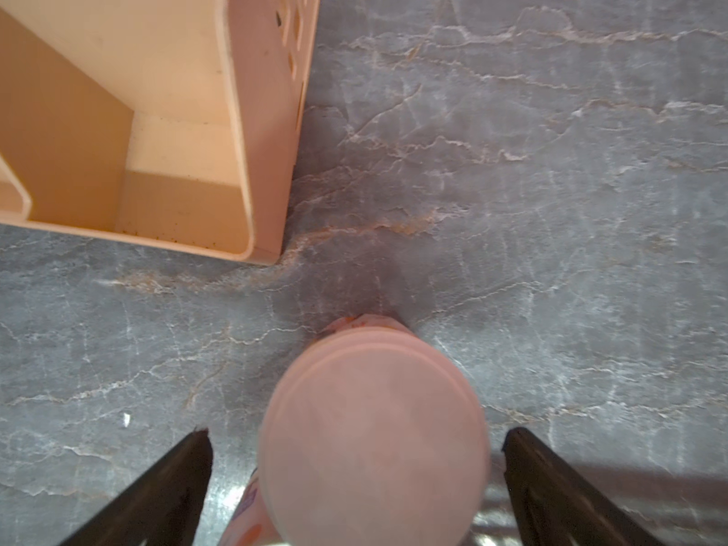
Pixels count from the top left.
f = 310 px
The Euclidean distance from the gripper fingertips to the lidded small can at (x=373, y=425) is 1.5 centimeters.
